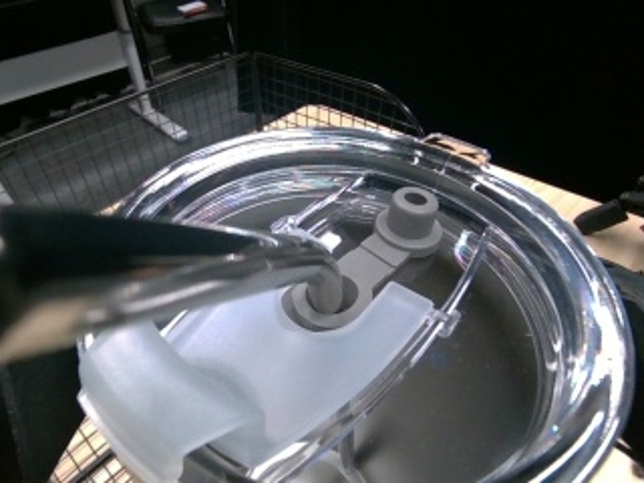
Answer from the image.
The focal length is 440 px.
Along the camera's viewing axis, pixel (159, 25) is 73.9 in out.
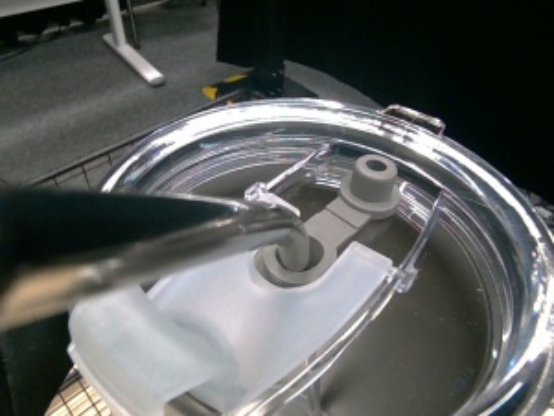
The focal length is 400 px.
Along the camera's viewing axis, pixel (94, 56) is 69.3 in out.
